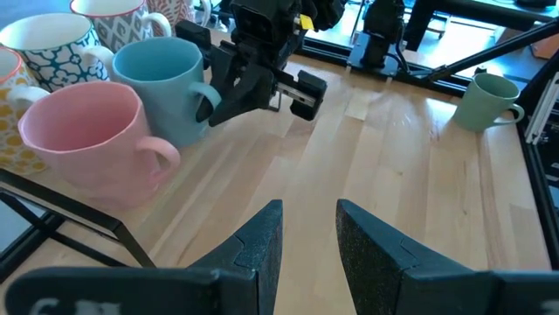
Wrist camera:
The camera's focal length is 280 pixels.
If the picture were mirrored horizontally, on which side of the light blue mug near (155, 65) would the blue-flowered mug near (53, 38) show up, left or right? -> Right
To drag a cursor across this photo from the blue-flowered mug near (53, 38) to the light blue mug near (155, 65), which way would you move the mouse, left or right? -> Right
